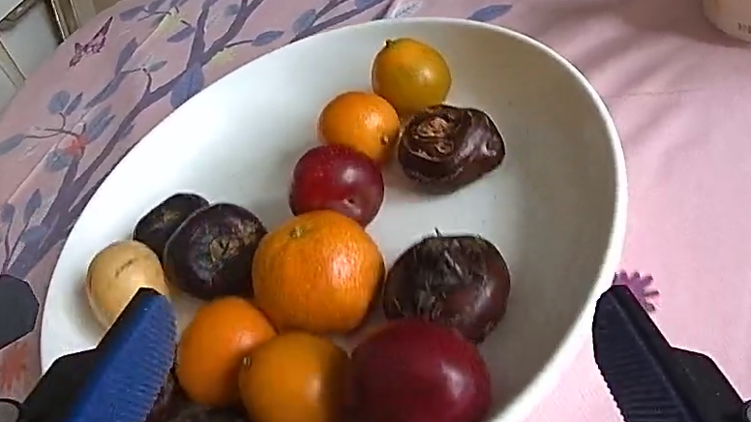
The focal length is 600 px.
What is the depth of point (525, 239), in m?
0.217
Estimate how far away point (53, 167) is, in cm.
41.2
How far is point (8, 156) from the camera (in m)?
0.456
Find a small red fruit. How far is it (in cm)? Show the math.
Location: (342, 179)
Opposite edges: (293, 175), (383, 190)
Size in the image = sqrt((383 - 293)^2 + (190 - 175)^2) = 91 px
Actual size ≈ 3.7 cm
Depth = focal length * actual size / size in the image = 600 * 3.7 / 91 = 24.4 cm
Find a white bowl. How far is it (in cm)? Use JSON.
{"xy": [552, 206], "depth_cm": 21.7}
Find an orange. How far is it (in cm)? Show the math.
Location: (320, 267)
Opposite edges: (253, 267), (383, 274)
Size in the image = sqrt((383 - 253)^2 + (274 - 267)^2) = 130 px
Actual size ≈ 4.5 cm
Depth = focal length * actual size / size in the image = 600 * 4.5 / 130 = 20.8 cm
